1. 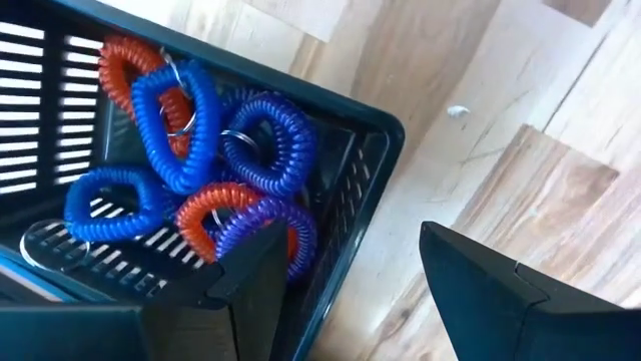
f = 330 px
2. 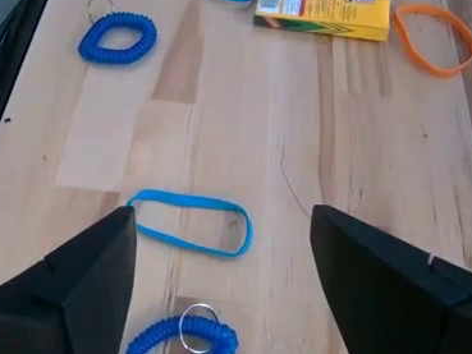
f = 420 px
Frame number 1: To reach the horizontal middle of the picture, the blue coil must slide right.
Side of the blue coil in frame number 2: left.
